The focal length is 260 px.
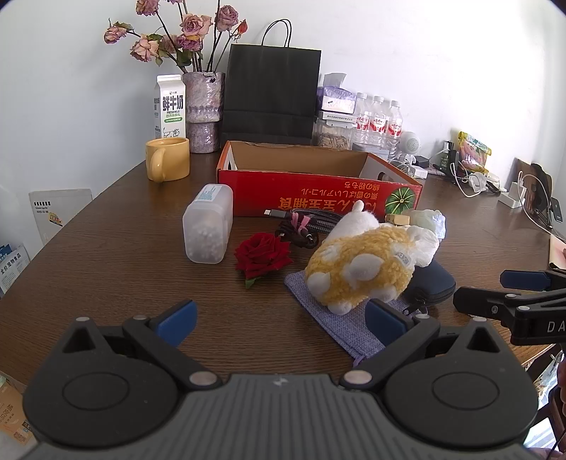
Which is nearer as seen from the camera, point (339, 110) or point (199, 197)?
point (199, 197)

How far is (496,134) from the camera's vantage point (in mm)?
827

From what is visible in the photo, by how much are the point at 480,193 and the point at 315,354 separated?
0.93 m

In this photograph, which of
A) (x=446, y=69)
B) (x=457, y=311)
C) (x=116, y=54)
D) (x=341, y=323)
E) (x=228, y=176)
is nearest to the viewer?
(x=341, y=323)

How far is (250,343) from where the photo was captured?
0.20 metres

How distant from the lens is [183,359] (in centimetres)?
6.6

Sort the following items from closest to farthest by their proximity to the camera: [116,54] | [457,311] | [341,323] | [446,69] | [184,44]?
[341,323] → [457,311] → [184,44] → [116,54] → [446,69]

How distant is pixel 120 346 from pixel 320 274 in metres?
0.16

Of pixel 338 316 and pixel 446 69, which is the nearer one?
pixel 338 316

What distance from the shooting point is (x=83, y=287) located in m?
0.22

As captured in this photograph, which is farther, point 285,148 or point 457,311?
point 285,148

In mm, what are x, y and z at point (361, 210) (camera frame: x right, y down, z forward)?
(84, -28, 272)

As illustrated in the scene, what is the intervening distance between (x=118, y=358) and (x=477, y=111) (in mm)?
1247

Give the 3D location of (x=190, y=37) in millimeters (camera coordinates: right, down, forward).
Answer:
(-219, -477, 473)

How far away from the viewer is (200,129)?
68.9cm

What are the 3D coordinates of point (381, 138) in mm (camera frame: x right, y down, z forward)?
(329, -324, 793)

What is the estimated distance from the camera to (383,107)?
76.3cm

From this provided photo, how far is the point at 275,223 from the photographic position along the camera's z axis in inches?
14.75

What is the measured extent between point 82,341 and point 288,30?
0.88 m

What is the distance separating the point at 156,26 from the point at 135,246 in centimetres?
77.1

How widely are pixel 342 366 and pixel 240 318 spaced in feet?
0.31

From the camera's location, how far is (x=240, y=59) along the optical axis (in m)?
0.60

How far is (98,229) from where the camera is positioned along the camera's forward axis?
12.69 inches
